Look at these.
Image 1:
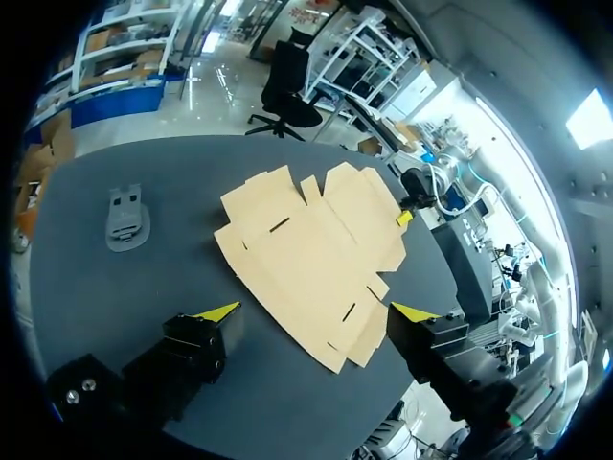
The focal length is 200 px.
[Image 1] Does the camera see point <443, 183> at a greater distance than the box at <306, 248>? Yes.
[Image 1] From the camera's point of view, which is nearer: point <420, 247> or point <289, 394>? Point <289, 394>.
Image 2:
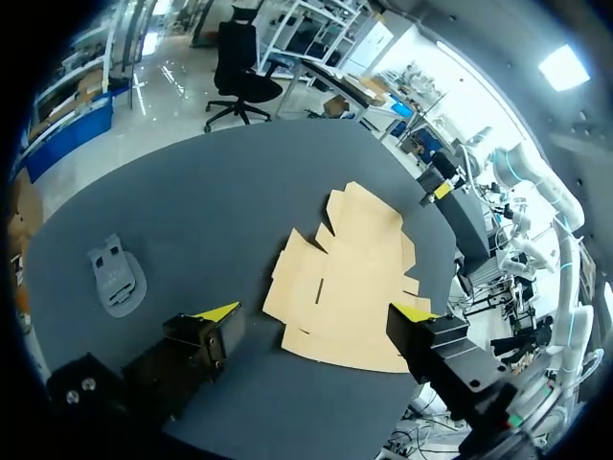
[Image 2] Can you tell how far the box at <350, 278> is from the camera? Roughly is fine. About 35cm.
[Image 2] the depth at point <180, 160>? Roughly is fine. About 30cm.
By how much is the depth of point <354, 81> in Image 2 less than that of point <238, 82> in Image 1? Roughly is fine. 101cm.
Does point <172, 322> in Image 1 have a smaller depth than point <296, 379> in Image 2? Yes.
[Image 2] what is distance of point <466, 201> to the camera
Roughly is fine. About 120cm.
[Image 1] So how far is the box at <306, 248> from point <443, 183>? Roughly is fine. About 45cm.
